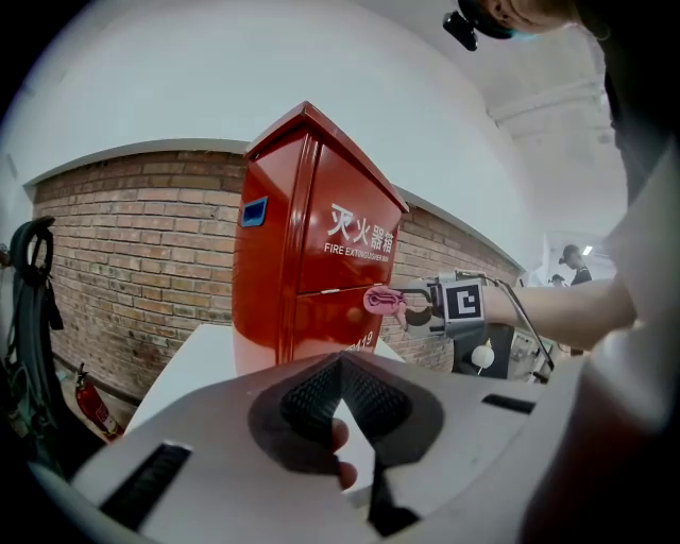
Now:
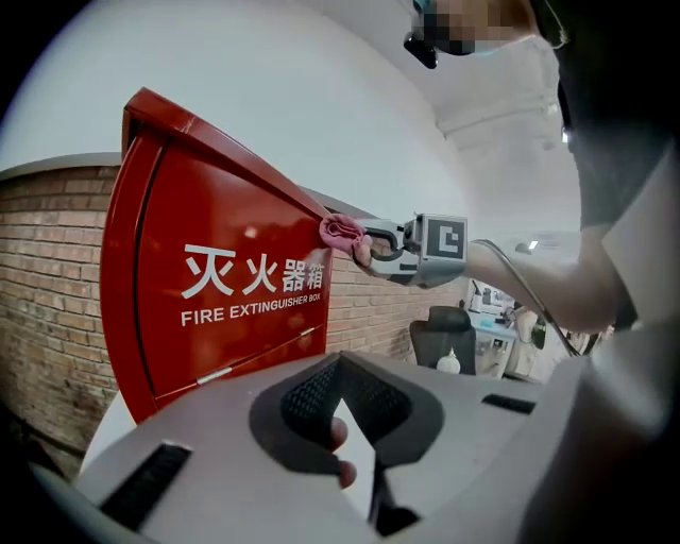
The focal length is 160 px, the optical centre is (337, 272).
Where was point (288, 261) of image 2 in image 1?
[375, 227]
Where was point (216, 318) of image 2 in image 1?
[339, 252]
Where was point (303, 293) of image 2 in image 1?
[380, 253]
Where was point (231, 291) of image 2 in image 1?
[348, 237]
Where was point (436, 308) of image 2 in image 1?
hidden
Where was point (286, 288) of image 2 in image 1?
[372, 245]
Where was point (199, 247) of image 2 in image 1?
[337, 206]
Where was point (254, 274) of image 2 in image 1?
[359, 230]
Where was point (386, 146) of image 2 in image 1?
[439, 136]
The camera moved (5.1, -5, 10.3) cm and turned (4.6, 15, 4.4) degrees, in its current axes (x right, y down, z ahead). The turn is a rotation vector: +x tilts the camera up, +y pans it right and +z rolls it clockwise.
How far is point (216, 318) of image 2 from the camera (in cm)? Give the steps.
Same point in image 1: (339, 252)
Lens distortion: too large to triangulate
Estimated depth ≈ 12.3 cm
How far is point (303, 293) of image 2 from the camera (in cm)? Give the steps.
Same point in image 1: (380, 253)
Lens distortion: small
With the camera's turn undone = (380, 253) rotated by (-4.6, -15, -4.4) degrees = (336, 265)
Shift in x = 336 - 303 = 33 px
Pixels from centre = 336 - 337 = -1 px
Depth = (focal length × move right - pixels from centre × move ahead) / shift = (160 × 5.1 - (-1) × 10.3) / 33 = (816 - (-10.3)) / 33 = 826.3 / 33 = 25.0 cm
